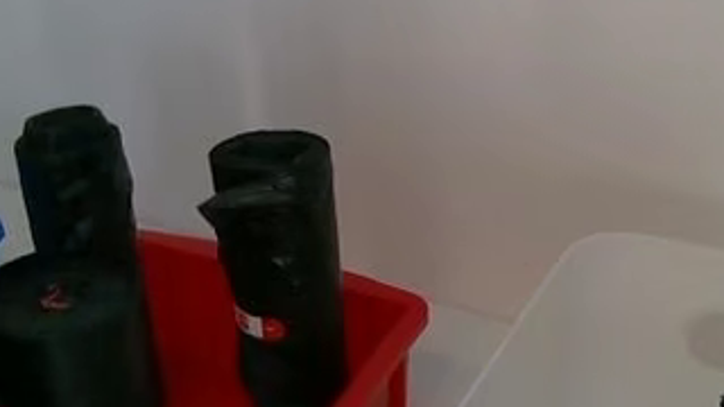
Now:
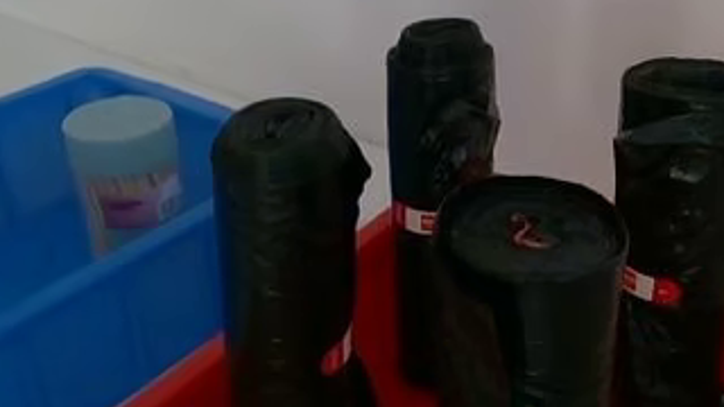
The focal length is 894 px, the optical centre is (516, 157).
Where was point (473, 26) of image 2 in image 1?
[96, 111]
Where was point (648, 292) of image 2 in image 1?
[258, 331]
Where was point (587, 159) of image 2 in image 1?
hidden
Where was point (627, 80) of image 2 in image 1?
[214, 155]
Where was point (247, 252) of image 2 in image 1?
out of view
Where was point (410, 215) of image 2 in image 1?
hidden
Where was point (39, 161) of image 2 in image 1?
out of view
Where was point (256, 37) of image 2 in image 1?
out of view
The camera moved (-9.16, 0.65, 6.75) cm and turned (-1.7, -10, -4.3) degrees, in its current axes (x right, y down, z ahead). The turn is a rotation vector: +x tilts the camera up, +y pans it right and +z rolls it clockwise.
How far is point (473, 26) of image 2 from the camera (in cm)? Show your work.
Same point in image 1: (96, 111)
Lens distortion: small
Corrected for the turn = (96, 111) rotated by (1.7, 10, 4.3) degrees = (278, 64)
Parallax in x = 278 − 473 = -195 px
Pixels from centre = 278 − 516 = -238 px
Depth = (focal length × move right − pixels from centre × move ahead) ÷ parallax = (894 × (-9.16) − (-238) × 6.75) ÷ (-195) = (-8189.04 − (-1606.5)) ÷ (-195) = -6582.54 ÷ (-195) = 33.8 cm
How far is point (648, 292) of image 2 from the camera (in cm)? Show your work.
Same point in image 1: (258, 331)
Lens distortion: small
Corrected for the turn = (258, 331) rotated by (1.7, 10, 4.3) degrees = (411, 285)
Parallax in x = 411 − 648 = -237 px
Pixels from centre = 411 − 516 = -105 px
Depth = (focal length × move right − pixels from centre × move ahead) ÷ parallax = (894 × (-9.16) − (-105) × 6.75) ÷ (-237) = (-8189.04 − (-708.75)) ÷ (-237) = -7480.29 ÷ (-237) = 31.6 cm
